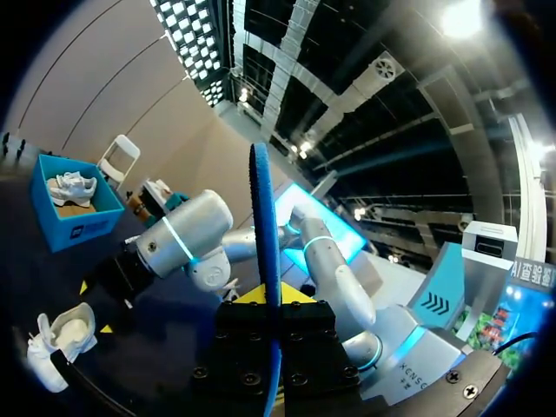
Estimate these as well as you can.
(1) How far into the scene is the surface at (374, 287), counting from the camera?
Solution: 2.45 metres
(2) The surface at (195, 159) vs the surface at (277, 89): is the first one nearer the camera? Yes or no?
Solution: yes
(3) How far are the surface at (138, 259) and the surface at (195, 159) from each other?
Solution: 2.38 metres
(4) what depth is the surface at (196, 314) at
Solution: 0.67 metres
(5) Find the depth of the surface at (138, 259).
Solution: 0.25 metres
